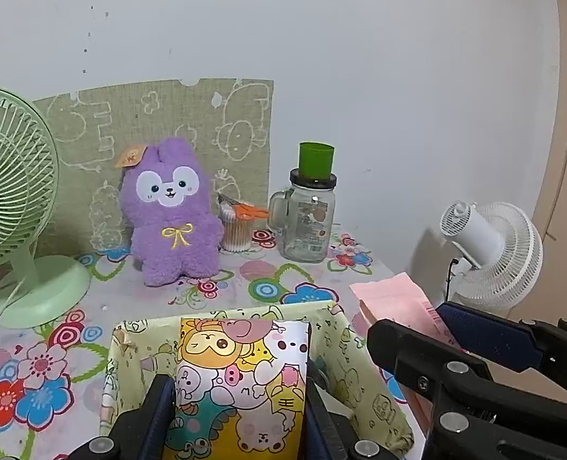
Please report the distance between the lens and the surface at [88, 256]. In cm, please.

About 50 centimeters.

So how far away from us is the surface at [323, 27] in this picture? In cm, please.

About 52 centimeters.

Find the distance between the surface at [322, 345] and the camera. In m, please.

About 0.29 meters.

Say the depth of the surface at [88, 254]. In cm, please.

About 50 centimeters.

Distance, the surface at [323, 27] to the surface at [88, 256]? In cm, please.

About 59 centimeters.

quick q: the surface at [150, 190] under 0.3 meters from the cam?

No.

